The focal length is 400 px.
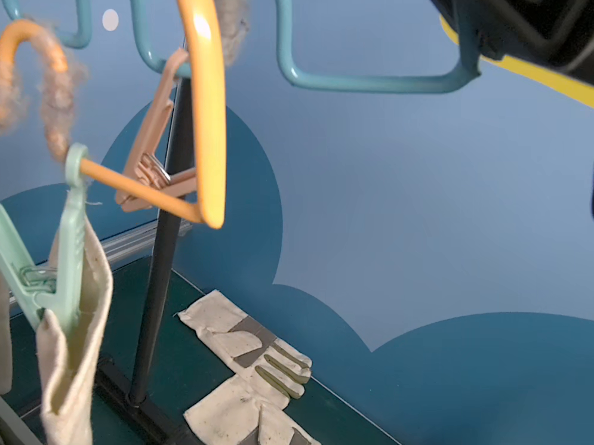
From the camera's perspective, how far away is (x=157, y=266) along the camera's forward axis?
0.397 meters

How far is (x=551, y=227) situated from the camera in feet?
1.707

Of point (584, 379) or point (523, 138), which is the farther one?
point (584, 379)

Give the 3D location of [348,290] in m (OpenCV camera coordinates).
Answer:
(0.082, 0.111, 0.678)

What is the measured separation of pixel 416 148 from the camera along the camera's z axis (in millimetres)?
568

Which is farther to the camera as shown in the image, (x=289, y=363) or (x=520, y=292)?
(x=289, y=363)

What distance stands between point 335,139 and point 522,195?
0.802 feet

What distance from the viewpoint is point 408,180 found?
58.6cm

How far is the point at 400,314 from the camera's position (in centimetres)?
64.9

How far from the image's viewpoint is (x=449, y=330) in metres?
0.626

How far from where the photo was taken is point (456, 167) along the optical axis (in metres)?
0.551

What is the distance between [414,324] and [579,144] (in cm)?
29.8

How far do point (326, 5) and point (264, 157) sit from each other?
8.57 inches

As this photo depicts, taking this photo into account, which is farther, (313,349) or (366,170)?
(313,349)

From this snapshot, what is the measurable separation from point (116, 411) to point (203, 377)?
0.139 meters

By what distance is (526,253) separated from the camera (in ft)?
1.780

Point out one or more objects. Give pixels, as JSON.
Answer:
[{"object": "hangers", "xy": [209, 43]}]

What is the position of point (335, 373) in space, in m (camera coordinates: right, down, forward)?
(0.068, 0.265, 0.734)
